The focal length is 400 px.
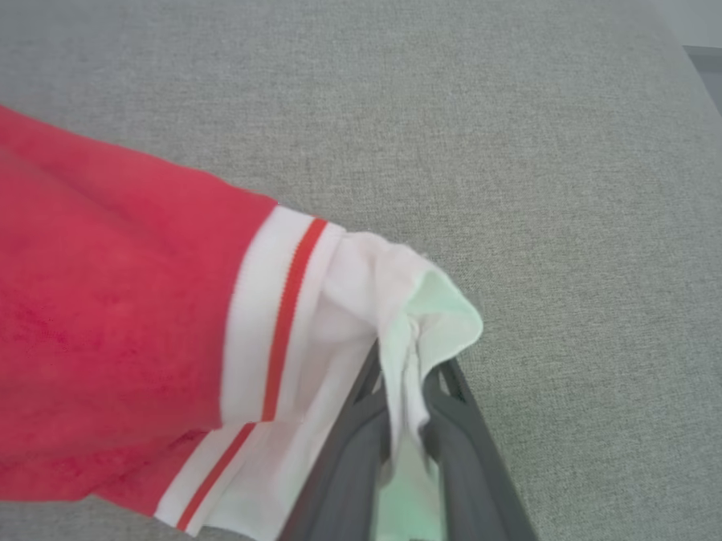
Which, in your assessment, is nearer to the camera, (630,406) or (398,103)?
(630,406)

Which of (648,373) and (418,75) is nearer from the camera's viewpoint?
(648,373)

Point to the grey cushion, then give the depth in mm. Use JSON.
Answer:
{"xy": [536, 147], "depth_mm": 208}

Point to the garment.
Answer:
[54, 307]

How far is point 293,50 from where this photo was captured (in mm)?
225

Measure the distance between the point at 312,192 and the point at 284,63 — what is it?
85 millimetres

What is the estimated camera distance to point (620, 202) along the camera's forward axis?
7.77 inches

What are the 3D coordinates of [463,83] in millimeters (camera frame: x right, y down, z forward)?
(59, -107, 223)

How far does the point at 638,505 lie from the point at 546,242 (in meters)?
0.117

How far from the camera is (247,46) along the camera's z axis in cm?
22.5

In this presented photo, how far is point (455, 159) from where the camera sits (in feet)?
0.657

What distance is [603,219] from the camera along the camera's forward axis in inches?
7.57

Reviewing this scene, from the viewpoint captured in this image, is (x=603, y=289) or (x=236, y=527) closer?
(x=236, y=527)

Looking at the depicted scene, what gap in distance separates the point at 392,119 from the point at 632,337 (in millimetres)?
159

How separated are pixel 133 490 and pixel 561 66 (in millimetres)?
305

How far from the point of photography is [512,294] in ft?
0.569

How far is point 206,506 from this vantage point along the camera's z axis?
0.143 metres

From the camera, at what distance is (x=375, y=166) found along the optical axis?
196 millimetres

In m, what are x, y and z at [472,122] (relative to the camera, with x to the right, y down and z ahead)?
(0.061, -0.080, 0.211)
